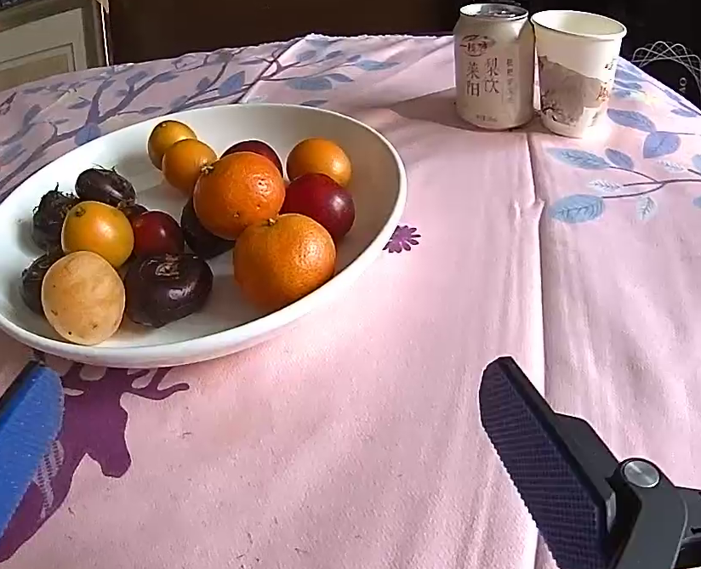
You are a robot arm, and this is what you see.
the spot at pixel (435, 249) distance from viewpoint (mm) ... 282
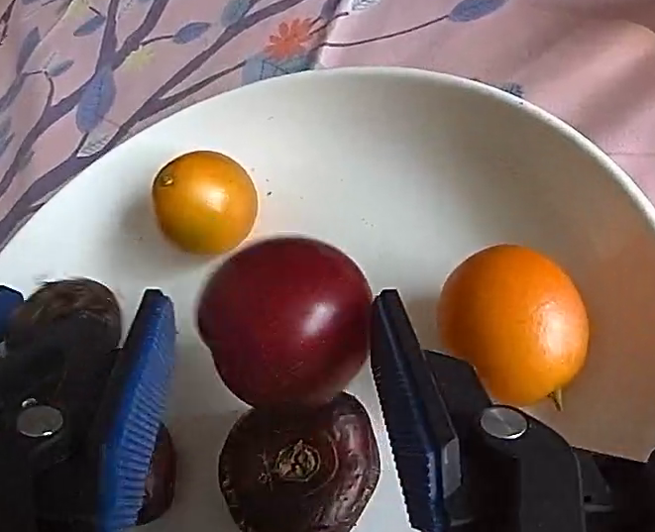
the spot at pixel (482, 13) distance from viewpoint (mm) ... 240
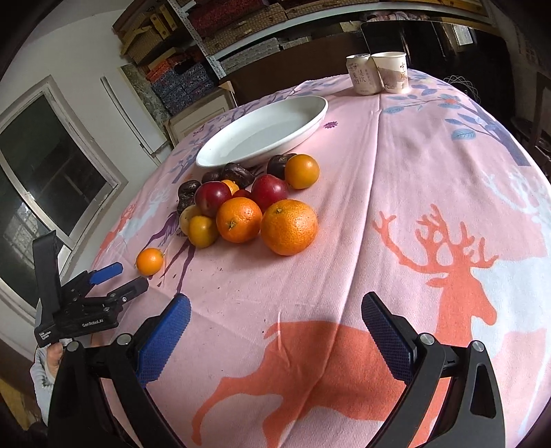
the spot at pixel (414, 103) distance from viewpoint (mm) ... 247
